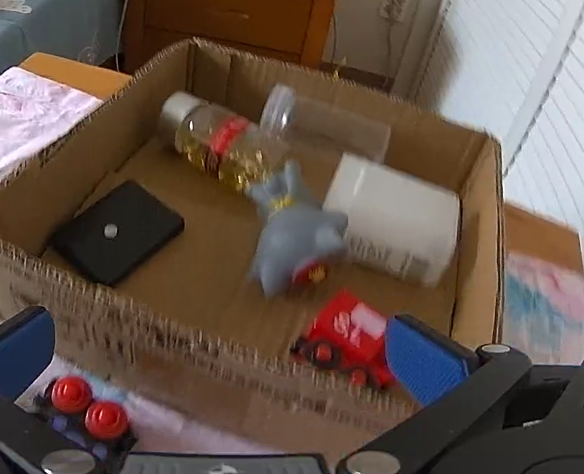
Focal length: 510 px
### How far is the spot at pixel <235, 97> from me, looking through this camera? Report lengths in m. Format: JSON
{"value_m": 0.392}

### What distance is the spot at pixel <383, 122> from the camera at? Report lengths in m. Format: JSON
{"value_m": 0.372}

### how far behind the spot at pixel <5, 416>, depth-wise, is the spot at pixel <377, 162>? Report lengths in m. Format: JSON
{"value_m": 0.283}

